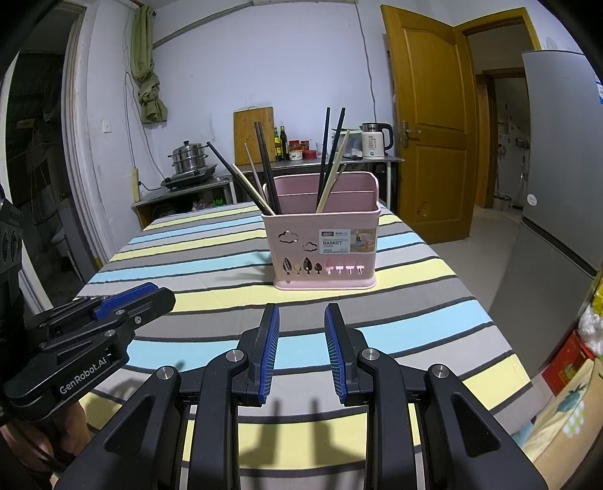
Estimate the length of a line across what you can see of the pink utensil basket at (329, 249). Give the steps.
Real size ≈ 13.8 cm
Edge pixels: (266, 232), (376, 230)
Size in the image = sqrt((376 - 266)^2 + (232 - 230)^2) = 110 px
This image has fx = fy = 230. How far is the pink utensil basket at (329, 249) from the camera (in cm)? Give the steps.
Depth = focal length * real size / size in the image = 230 * 13.8 / 110 = 28.9 cm
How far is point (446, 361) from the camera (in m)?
0.187
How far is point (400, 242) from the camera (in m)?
0.404
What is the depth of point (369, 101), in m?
1.514
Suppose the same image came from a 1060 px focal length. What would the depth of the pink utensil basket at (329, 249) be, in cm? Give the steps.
Depth = focal length * real size / size in the image = 1060 * 13.8 / 110 = 133.0 cm
